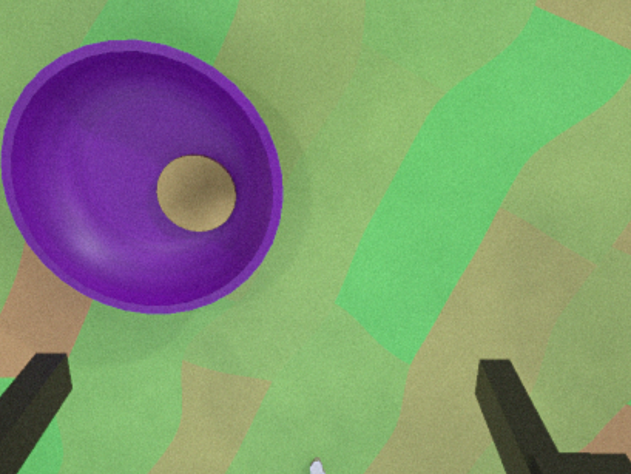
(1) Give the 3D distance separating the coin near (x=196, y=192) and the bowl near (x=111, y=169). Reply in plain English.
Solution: The 3D distance between the coin near (x=196, y=192) and the bowl near (x=111, y=169) comes to 0.029 m.
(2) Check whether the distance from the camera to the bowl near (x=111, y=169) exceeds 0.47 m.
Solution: nope
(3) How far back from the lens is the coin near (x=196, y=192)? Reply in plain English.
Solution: The coin near (x=196, y=192) has a depth from the camera of 0.192 m.
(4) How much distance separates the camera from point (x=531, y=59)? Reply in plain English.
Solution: In this image, the depth of point (x=531, y=59) is roughly 0.181 m.
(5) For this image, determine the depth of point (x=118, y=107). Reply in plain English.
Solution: Looking through the camera, point (x=118, y=107) is about 0.186 m away.
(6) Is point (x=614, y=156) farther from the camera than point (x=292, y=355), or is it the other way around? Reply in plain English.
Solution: Out of point (x=614, y=156) and point (x=292, y=355), the one further from the camera is point (x=292, y=355).
